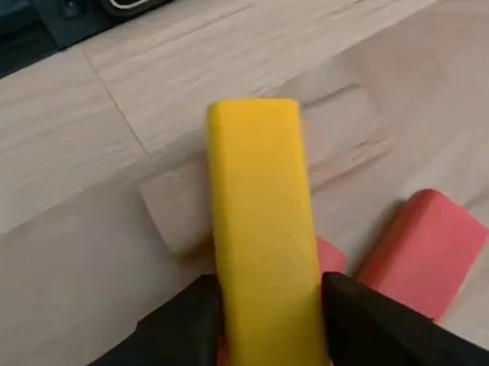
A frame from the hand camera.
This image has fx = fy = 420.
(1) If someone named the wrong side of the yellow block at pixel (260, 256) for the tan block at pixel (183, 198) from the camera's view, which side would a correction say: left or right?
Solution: Left
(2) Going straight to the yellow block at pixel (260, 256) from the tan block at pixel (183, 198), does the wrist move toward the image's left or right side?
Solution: Right
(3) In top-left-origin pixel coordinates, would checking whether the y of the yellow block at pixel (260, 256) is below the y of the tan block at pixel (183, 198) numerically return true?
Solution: No
